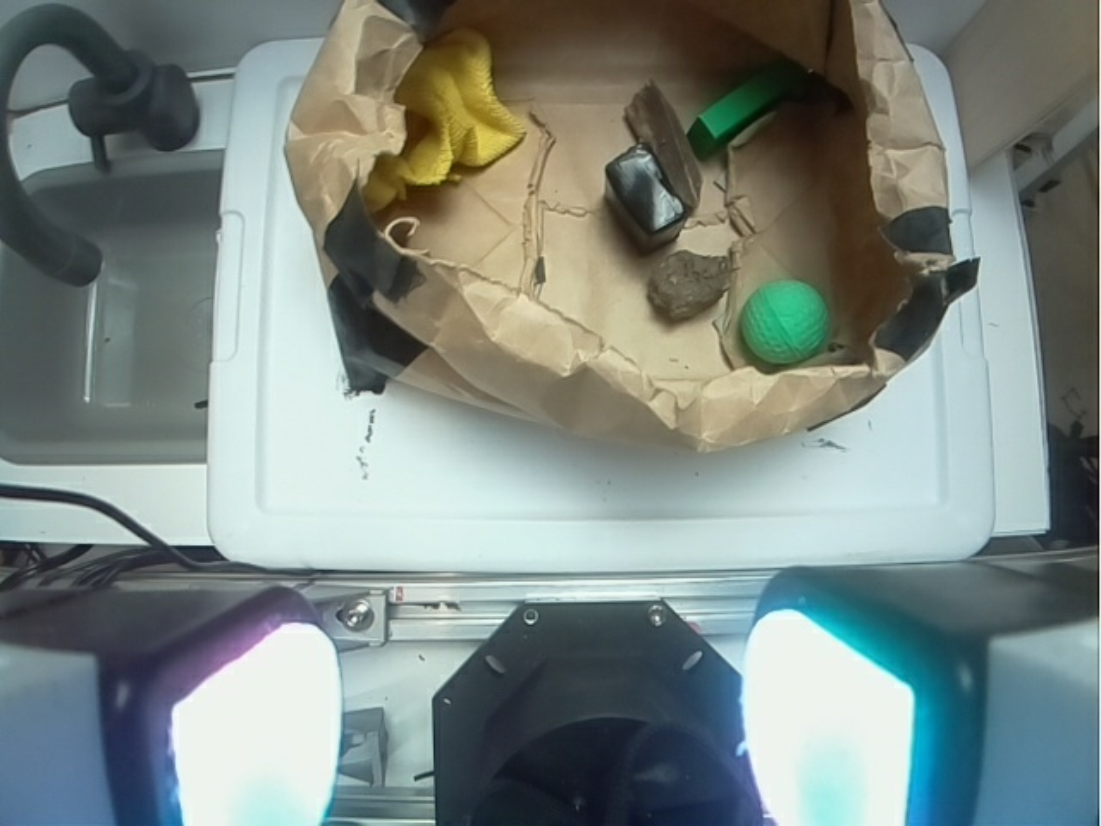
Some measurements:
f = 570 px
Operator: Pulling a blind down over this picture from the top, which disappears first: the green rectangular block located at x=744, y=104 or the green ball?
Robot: the green rectangular block
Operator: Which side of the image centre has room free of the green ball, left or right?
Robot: left
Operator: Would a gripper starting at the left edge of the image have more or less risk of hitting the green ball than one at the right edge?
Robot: less
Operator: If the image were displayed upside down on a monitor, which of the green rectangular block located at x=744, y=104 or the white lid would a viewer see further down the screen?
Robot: the green rectangular block
